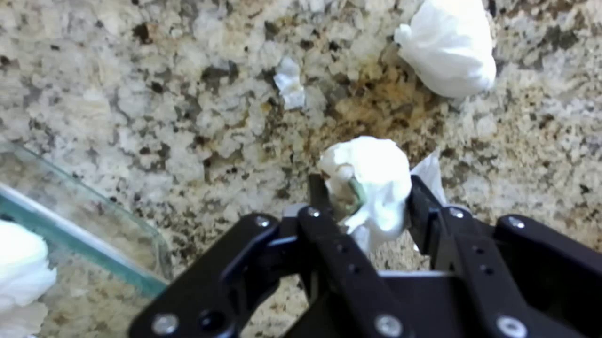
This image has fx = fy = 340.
range the spot at pixel (364,141) to the loose skin located at (430,174) = 5.5 cm
depth of the spot at pixel (555,121) = 22.4 cm
depth of the loose skin located at (430,174) = 19.0 cm
